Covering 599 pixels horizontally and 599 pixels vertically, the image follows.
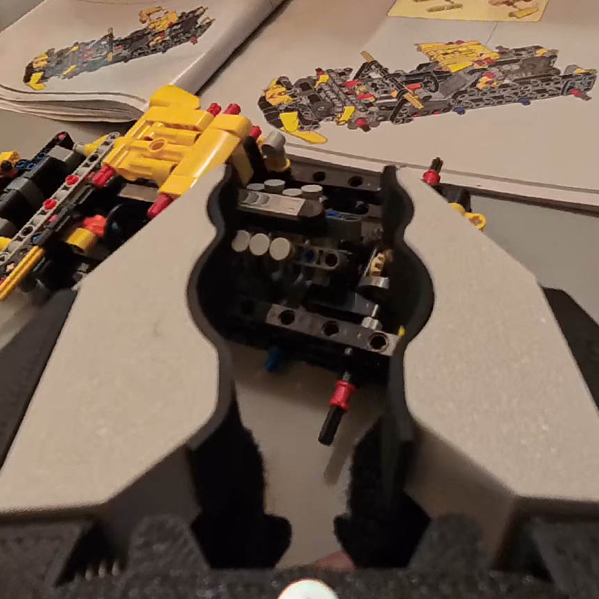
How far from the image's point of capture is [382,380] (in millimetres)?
185

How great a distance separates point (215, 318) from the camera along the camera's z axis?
0.21 m

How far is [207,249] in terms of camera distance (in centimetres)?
10.2

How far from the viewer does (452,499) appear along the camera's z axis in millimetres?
71

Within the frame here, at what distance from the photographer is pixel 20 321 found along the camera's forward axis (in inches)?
10.17

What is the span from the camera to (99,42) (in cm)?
40.1
